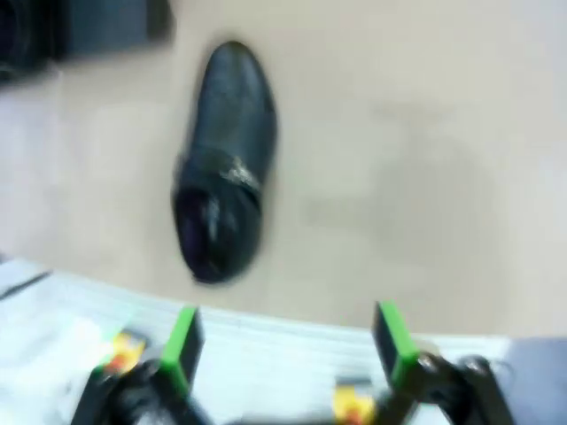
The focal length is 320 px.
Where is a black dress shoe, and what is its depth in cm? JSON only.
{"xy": [231, 142], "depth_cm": 30.1}
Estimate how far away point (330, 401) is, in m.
0.603
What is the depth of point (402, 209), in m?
0.344
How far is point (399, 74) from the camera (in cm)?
30.7
